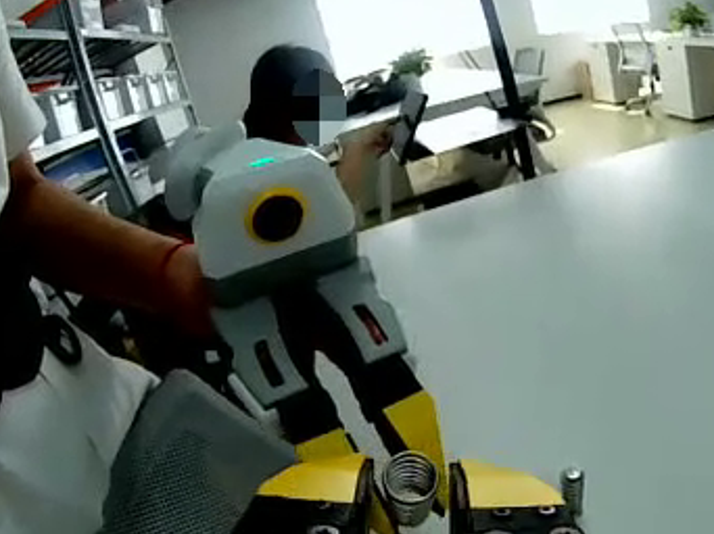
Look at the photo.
<question>Estimate how far from the lens point column 562, row 28 is. (Unit: inches) Just the number.</question>
<answer>150.6</answer>
<question>What's the camera's distance to point column 406, row 301? (Unit: inches) Just the number.</question>
<answer>23.1</answer>
<question>If you measured straight from point column 406, row 301 to point column 458, row 414 with a ruler, what would you get? (Unit: inches) Just the number.</question>
<answer>8.6</answer>
<question>Point column 458, row 414: less than 27in from camera?</question>
<answer>Yes.</answer>
<question>What's the camera depth reading for point column 602, row 44? (Unit: inches) Just the number.</question>
<answer>140.5</answer>
<question>Depth ordering question: point column 241, row 378 in front of point column 222, row 403 relative to the camera?</question>
<answer>Yes.</answer>
